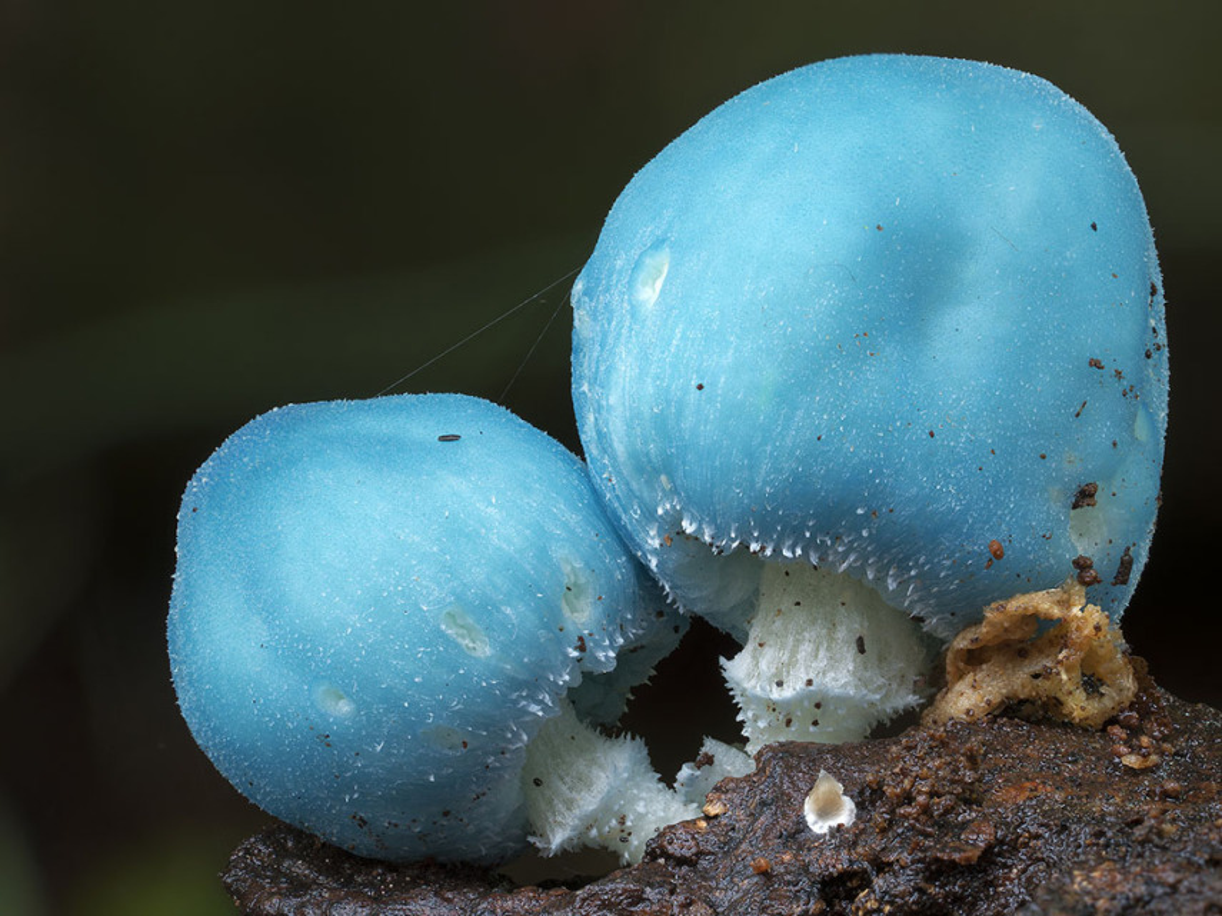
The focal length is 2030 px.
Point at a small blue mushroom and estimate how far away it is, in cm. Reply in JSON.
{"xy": [875, 370], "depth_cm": 4.3}
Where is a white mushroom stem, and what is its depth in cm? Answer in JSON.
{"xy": [825, 659], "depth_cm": 4.7}
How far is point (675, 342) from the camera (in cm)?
4.4
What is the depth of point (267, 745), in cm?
4.6
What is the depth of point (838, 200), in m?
0.043
